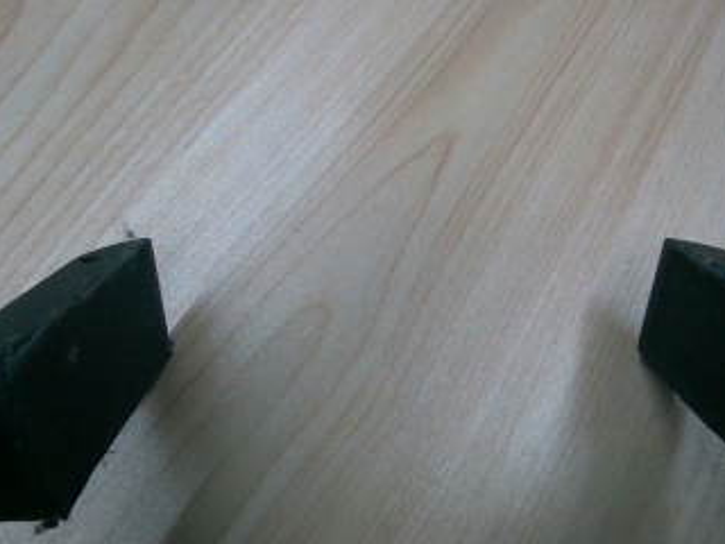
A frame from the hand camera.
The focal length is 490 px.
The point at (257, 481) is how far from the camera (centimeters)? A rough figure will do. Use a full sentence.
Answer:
From where the picture was taken, the point at (257, 481) is about 9 centimetres away.
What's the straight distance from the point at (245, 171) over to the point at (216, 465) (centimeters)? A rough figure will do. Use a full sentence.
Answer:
Measured in 3D, the distance from the point at (245, 171) to the point at (216, 465) is 6 centimetres.
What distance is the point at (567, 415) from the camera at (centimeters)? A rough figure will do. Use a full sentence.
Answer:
Along the camera's viewing axis, the point at (567, 415) is 9 centimetres out.
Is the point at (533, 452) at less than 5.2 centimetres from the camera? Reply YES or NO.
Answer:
NO
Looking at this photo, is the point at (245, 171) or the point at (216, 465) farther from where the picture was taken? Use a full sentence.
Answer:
Between the point at (245, 171) and the point at (216, 465), the one lying at greater depth is the point at (245, 171).
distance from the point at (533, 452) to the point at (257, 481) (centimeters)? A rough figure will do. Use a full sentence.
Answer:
Between the point at (533, 452) and the point at (257, 481), the distance is 5 centimetres.
